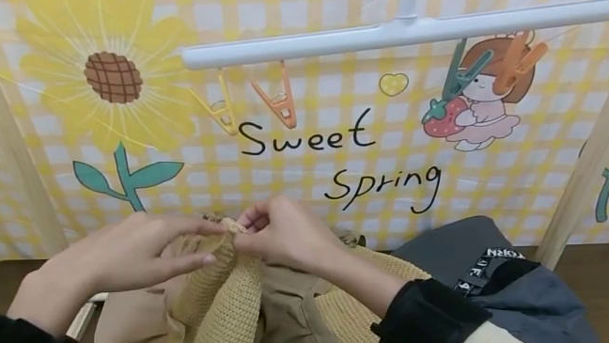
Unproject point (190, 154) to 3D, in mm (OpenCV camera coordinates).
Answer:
(-134, -22, 543)

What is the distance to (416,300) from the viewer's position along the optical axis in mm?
299

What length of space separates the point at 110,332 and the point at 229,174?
25.0 centimetres

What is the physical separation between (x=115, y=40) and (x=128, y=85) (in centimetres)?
4.9

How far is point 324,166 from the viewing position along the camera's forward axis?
1.912ft

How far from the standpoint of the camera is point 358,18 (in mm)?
474

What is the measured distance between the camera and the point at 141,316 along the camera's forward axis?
0.50 m

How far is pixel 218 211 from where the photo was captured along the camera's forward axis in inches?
23.59

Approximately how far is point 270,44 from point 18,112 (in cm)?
30.2

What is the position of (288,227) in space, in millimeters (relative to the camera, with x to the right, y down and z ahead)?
(-13, 50, 366)

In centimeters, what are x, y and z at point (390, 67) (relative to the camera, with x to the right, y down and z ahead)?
(9.1, -12.1, 51.7)

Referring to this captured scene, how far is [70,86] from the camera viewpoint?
485mm

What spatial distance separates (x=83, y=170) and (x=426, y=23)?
0.41 meters

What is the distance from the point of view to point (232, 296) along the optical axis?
39.2cm

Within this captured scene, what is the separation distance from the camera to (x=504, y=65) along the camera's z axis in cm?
45.5

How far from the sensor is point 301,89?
0.51 meters

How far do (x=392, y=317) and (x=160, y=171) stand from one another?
1.183 ft
